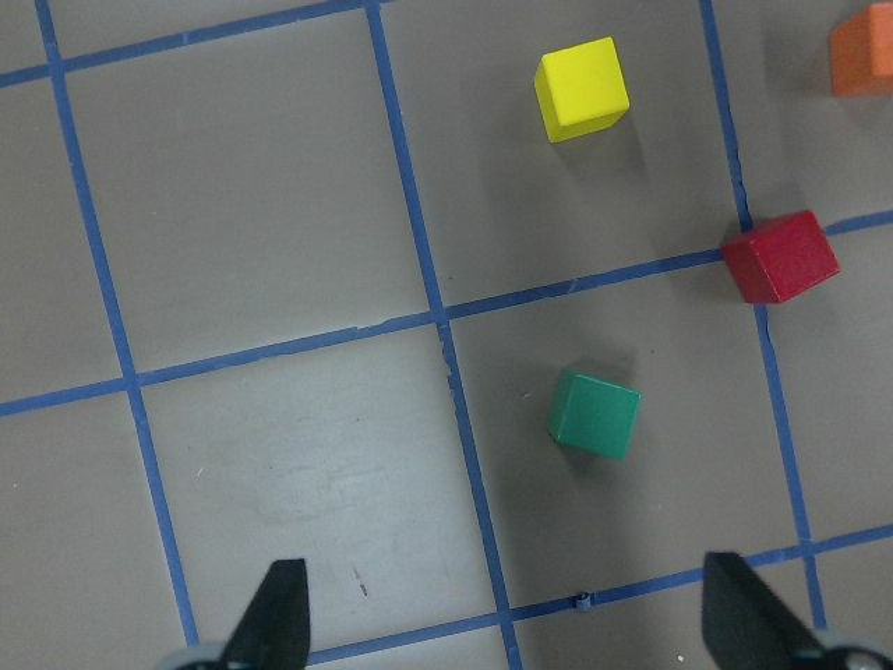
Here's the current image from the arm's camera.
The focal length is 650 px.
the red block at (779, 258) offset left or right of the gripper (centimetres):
21 right
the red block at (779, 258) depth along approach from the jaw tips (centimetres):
30
